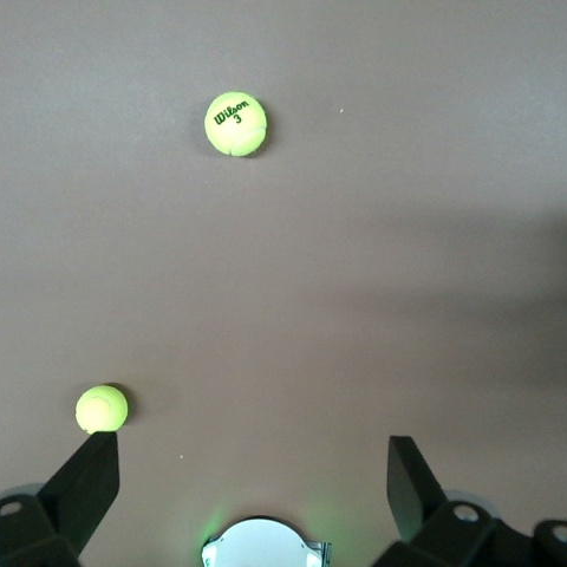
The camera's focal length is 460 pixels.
How far should the jaws open to grab the ball at (235, 117), in centimeters? Digits only. -> 6.8
What's the depth of the ball at (235, 117) in this frame, in centimeters? Digits only. -> 48.8
